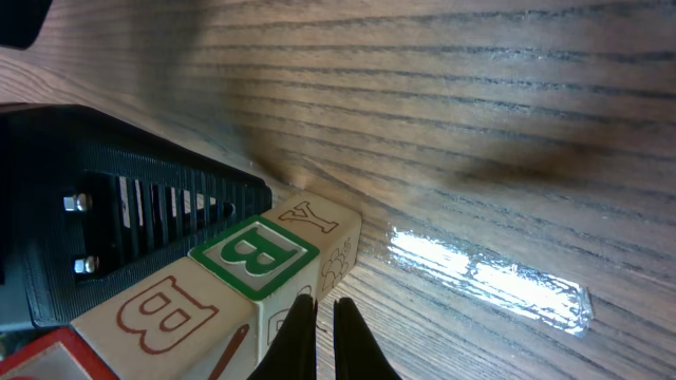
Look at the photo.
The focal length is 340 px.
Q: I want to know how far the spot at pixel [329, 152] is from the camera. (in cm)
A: Around 13.4 cm.
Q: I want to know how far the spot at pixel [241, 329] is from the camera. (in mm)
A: 89 mm from the camera.
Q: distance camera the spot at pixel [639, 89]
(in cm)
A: I'd say 7.8 cm.
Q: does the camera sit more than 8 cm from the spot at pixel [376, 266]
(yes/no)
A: yes
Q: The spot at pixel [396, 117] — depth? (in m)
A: About 0.113 m from the camera.
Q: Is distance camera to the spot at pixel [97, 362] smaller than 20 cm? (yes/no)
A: yes
